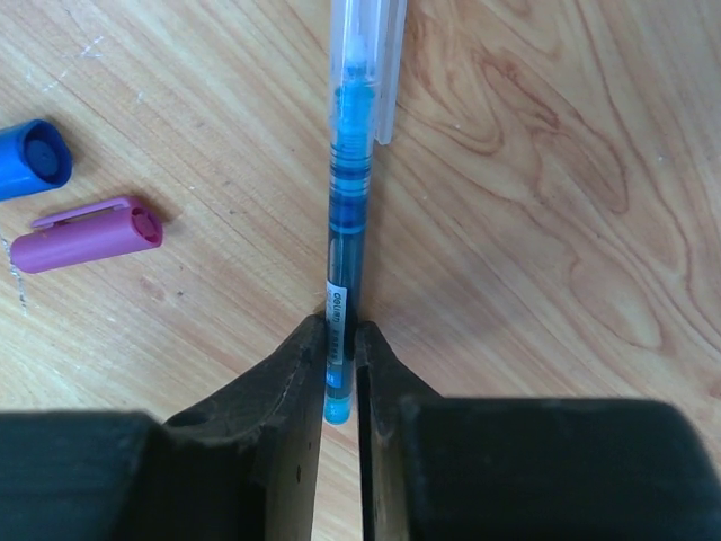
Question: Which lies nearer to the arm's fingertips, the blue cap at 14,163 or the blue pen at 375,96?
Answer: Closest is the blue pen.

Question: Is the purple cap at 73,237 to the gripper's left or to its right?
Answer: From what I can see, left.

